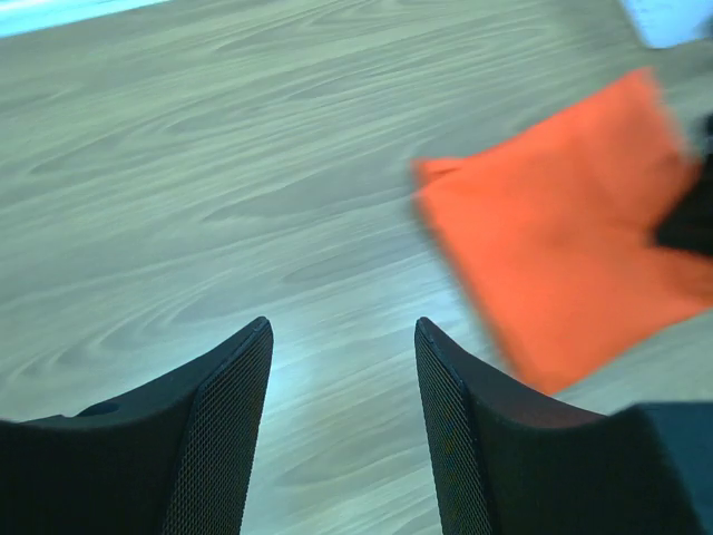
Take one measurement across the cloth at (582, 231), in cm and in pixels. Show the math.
Real span ~ 20.5 cm
Endpoints: (529, 129), (640, 340)
Span in the image = sqrt((640 - 529)**2 + (340 - 129)**2) = 238 px
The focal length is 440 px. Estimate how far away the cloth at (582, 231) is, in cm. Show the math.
Distance from the camera = focal length * real span / span in the image = 440 * 20.5 / 238 = 37.9 cm
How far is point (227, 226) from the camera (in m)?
0.37
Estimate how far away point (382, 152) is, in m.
0.40
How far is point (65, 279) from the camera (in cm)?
35.5
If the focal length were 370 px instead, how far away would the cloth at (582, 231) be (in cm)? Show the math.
Distance from the camera = focal length * real span / span in the image = 370 * 20.5 / 238 = 31.9 cm
